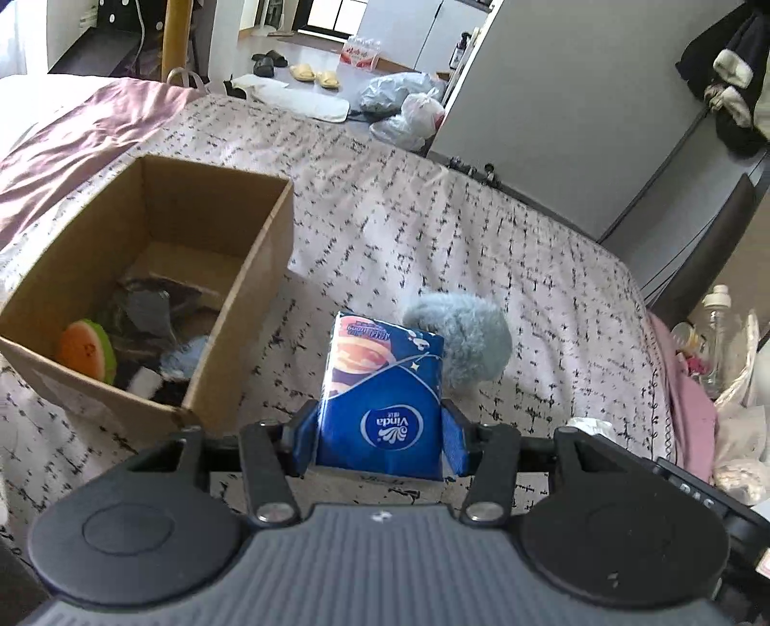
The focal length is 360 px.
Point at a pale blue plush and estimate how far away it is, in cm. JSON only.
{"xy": [471, 324], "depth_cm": 24.7}
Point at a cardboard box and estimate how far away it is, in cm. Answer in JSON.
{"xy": [215, 229], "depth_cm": 28.1}
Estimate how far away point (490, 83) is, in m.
1.079
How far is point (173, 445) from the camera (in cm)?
8.1
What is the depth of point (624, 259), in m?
1.224
